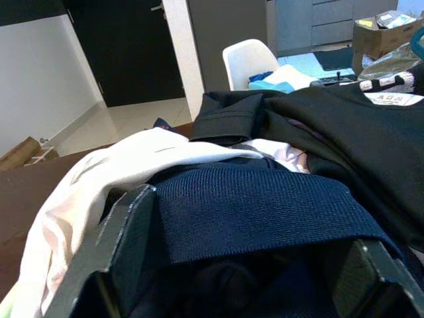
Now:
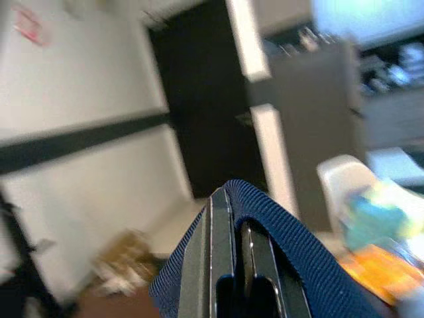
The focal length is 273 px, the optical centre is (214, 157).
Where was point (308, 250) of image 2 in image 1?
on the gripper
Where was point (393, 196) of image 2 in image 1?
[286, 74]
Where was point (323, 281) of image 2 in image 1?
on the gripper
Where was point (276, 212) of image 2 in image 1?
on the gripper
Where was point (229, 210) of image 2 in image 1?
on the gripper
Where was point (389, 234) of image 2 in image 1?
hidden
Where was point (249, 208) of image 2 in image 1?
on the gripper
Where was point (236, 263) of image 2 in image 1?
on the gripper
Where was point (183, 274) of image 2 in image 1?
on the gripper
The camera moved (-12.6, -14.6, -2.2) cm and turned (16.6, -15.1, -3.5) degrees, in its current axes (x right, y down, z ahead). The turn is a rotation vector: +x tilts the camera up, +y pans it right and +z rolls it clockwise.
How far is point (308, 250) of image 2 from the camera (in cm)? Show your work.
Match in image 1: it moves with the camera, so can't triangulate
Depth by eye ≈ 8.0 cm
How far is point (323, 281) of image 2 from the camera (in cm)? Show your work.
Match in image 1: it moves with the camera, so can't triangulate
Depth by eye ≈ 7.5 cm
